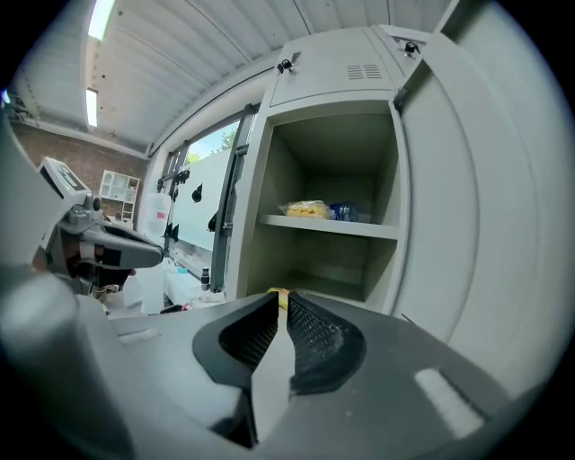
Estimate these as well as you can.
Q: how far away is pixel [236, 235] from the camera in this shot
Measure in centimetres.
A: 24.6 centimetres
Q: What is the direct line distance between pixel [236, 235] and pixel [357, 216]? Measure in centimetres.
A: 29.9 centimetres
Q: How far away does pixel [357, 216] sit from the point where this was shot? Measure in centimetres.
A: 33.5 centimetres
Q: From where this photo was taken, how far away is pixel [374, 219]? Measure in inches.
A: 16.8 inches
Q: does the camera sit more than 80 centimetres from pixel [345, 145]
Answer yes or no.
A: no
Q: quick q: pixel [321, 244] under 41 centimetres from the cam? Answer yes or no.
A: no
